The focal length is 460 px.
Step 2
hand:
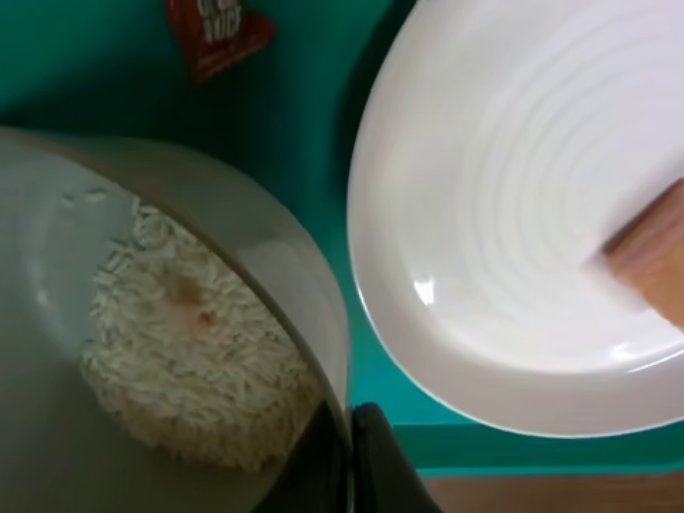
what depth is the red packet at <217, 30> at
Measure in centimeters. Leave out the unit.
11.4
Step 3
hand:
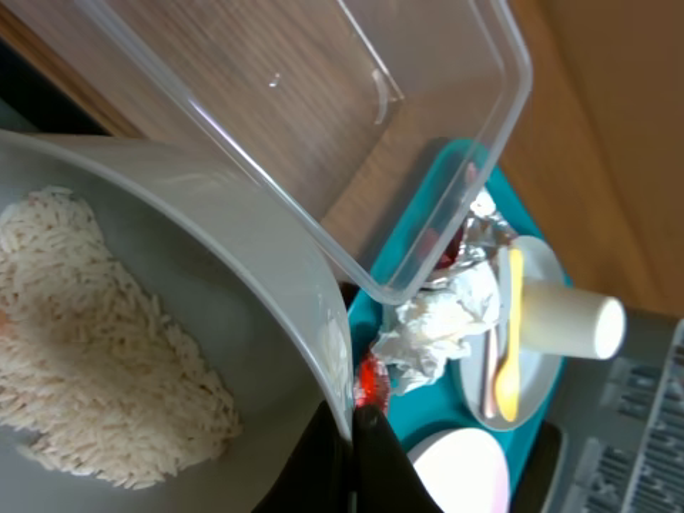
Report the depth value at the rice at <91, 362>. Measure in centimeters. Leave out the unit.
12.6
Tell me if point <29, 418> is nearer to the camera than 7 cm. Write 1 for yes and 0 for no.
0
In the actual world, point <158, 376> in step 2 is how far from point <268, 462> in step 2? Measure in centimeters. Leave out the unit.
4.0
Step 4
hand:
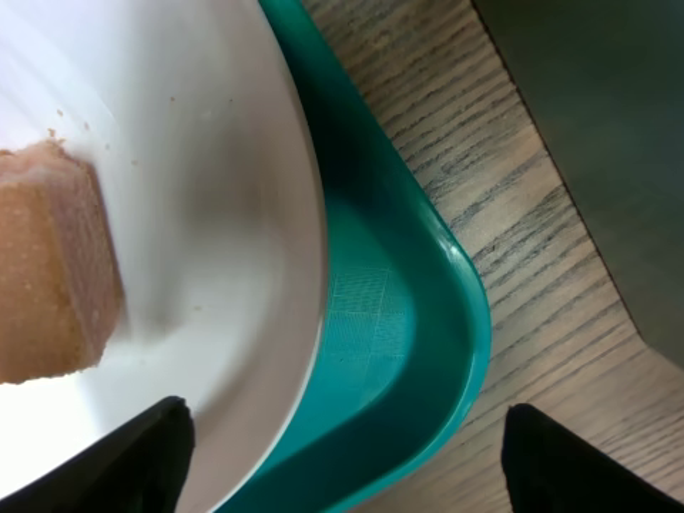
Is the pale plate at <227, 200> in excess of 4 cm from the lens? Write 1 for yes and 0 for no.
1
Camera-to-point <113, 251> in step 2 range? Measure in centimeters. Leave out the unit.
12.3
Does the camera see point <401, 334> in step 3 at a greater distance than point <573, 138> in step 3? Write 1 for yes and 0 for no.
0
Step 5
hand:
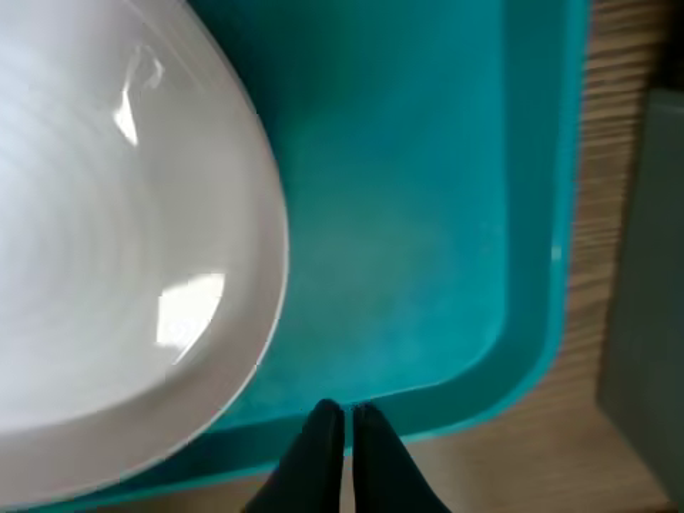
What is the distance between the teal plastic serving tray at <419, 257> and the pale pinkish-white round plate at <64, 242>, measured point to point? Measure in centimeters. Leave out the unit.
11.4
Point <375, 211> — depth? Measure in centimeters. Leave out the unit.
15.2
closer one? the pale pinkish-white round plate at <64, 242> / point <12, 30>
point <12, 30>
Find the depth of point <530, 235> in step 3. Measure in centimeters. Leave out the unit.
46.0
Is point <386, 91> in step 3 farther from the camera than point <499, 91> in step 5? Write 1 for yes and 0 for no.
1
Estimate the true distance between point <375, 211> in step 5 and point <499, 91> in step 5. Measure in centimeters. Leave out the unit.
5.2
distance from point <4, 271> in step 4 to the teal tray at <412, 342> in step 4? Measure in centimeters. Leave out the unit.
9.1
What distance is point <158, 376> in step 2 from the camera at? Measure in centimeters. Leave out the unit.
13.0
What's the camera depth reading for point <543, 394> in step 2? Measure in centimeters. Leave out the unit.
17.9
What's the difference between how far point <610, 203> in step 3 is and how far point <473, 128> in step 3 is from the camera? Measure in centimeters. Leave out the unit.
31.4
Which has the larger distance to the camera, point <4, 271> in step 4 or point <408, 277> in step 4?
point <408, 277> in step 4
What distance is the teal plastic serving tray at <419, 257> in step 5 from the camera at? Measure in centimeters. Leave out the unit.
16.3
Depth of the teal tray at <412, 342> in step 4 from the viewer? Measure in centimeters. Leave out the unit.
12.4
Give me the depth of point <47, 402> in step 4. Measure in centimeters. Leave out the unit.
12.0
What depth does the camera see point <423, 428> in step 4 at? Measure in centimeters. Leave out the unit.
12.1
